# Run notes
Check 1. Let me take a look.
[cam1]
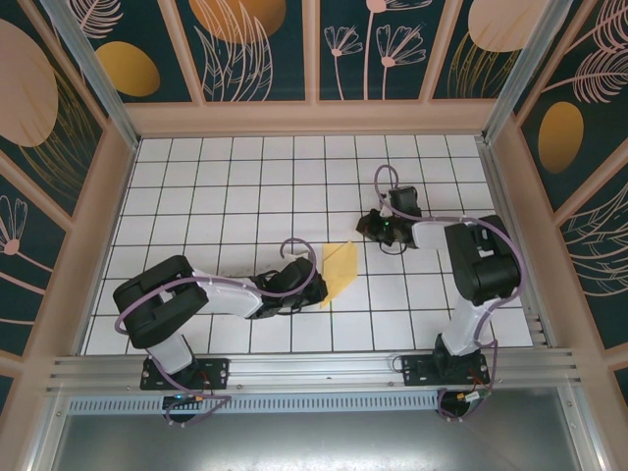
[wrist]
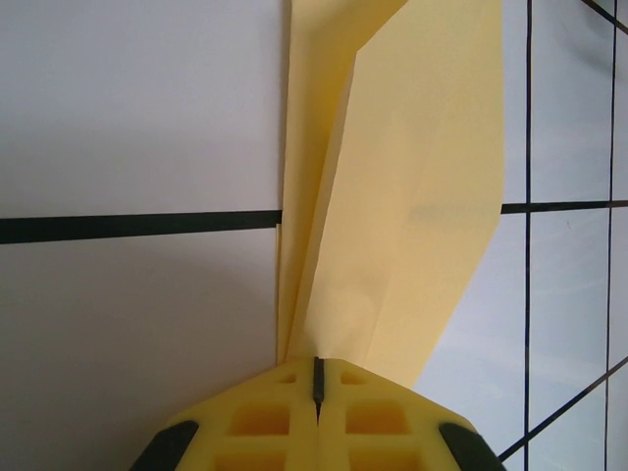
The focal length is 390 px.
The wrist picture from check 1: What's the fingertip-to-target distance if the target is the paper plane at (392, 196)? 5.0 cm in a straight line.
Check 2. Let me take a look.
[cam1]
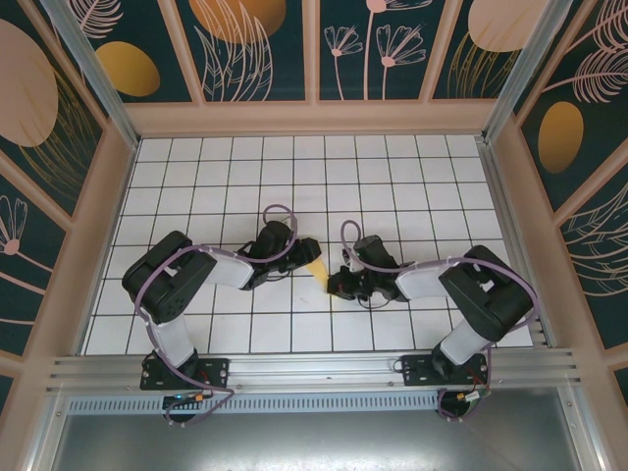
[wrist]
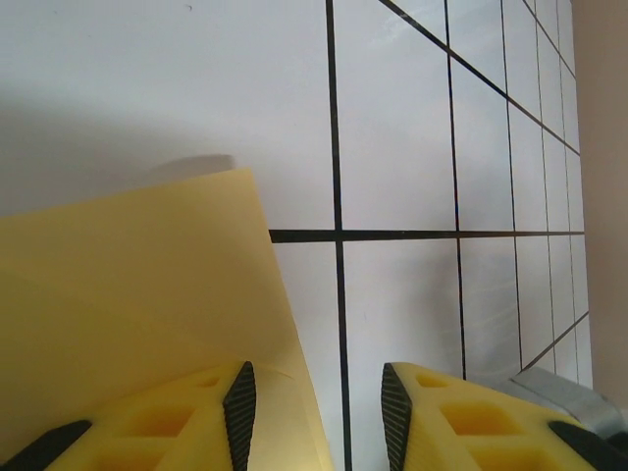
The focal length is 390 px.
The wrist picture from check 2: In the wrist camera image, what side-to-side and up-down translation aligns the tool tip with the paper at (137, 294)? The offset is 3.8 cm left and 2.5 cm up.
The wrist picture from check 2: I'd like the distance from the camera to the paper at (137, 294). Looks like 8.2 cm.
